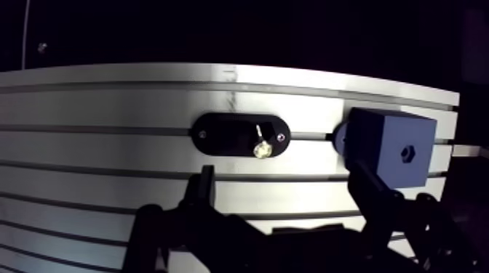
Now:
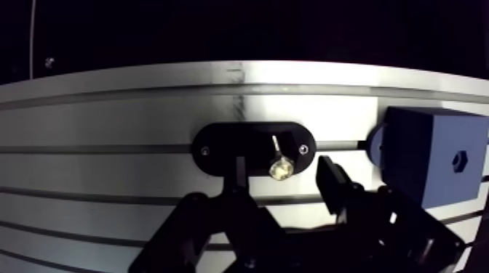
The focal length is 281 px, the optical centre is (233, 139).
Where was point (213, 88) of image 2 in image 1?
[210, 84]
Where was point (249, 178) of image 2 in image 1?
[236, 158]
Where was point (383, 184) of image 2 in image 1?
[346, 170]
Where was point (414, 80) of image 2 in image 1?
[376, 87]
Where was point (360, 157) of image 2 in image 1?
[327, 146]
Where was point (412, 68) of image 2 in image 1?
[376, 77]
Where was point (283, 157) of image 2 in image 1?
[264, 141]
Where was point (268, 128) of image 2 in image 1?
[254, 119]
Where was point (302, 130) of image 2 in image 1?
[280, 122]
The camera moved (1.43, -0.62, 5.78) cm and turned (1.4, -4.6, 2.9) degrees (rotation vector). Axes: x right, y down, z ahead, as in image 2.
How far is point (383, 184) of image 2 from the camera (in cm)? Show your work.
In image 1: (346, 170)
Lens distortion: too large to triangulate
Depth by eye ≈ 24.7 cm
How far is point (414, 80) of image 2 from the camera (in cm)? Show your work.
In image 1: (376, 87)
Lens distortion: too large to triangulate
Depth by eye ≈ 22.7 cm
